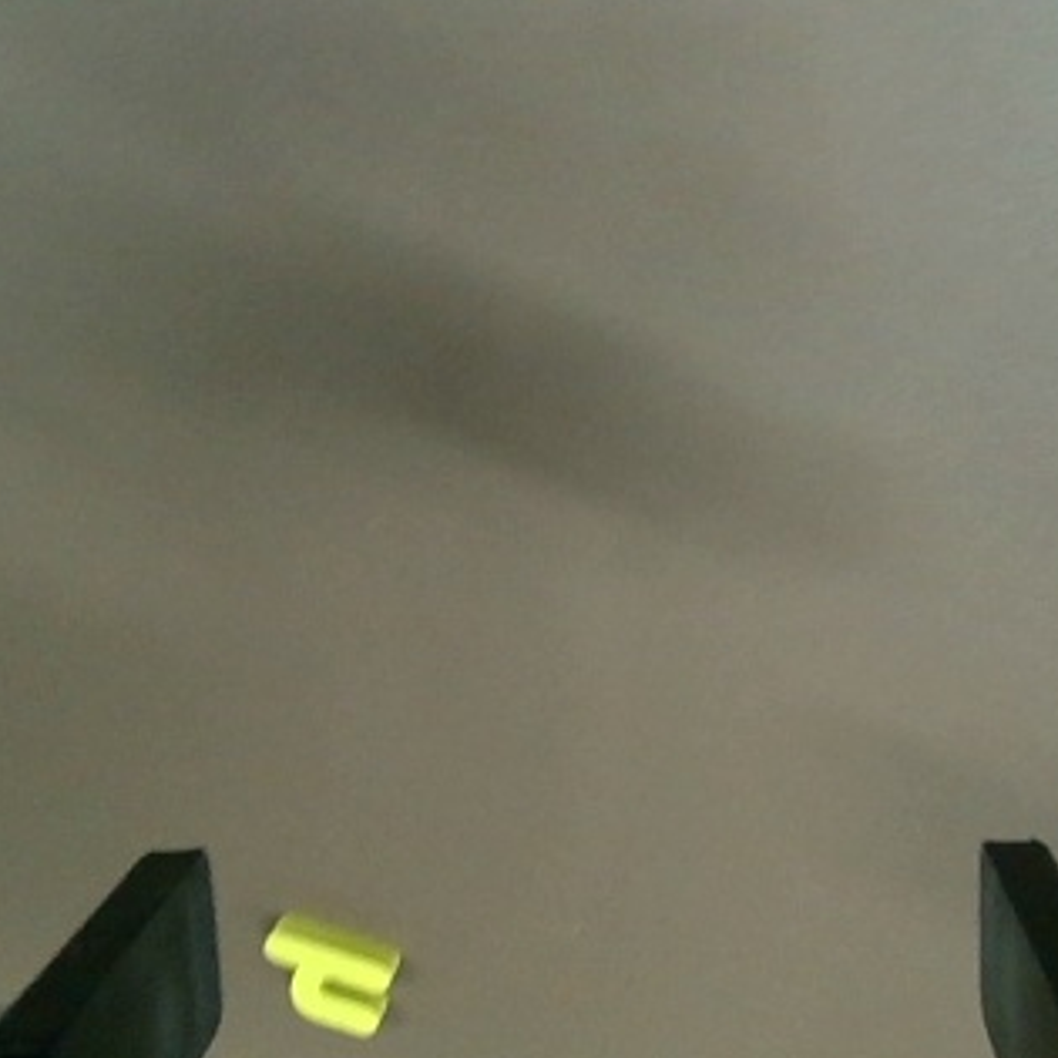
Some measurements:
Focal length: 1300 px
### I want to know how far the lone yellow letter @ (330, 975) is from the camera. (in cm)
Along the camera's viewing axis, the lone yellow letter @ (330, 975) is 33.0 cm out.

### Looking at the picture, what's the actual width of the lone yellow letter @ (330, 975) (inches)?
For the lone yellow letter @ (330, 975), the width is 1.3 in.

